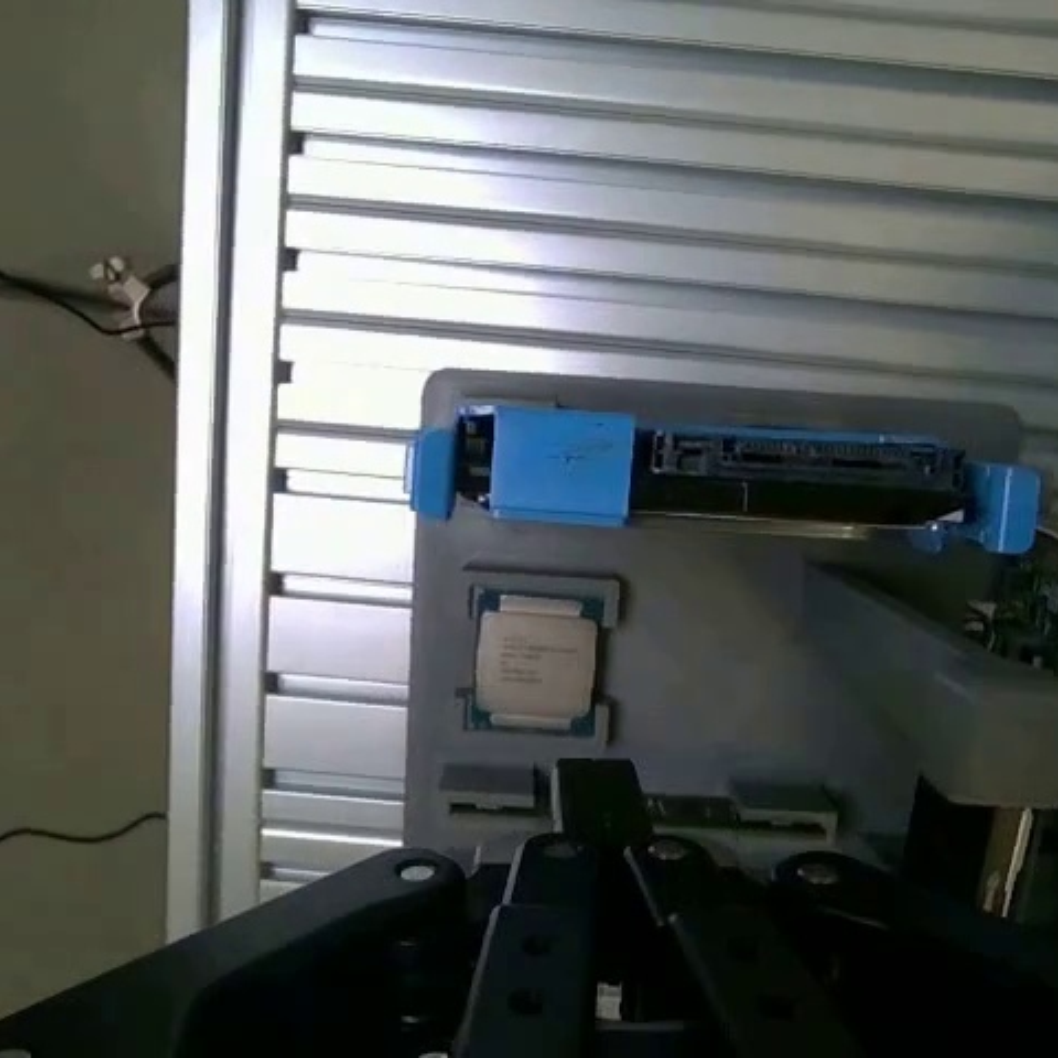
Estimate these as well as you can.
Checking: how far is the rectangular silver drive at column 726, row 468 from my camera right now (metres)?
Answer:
Looking through the camera, the rectangular silver drive at column 726, row 468 is about 0.164 m away.
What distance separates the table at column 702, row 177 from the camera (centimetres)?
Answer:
Measured from the camera, the table at column 702, row 177 is 30.3 cm away.
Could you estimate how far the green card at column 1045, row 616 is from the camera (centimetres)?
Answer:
In this image, the depth of the green card at column 1045, row 616 is roughly 25.4 cm.
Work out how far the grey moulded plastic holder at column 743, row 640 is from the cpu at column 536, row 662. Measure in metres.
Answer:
Measured point to point, the grey moulded plastic holder at column 743, row 640 and the cpu at column 536, row 662 are 0.078 m apart.
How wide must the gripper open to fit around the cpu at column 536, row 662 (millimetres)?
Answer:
The width of the cpu at column 536, row 662 is 41 mm.
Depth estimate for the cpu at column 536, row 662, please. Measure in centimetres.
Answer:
Relative to the camera, the cpu at column 536, row 662 sits at a depth of 30.7 cm.
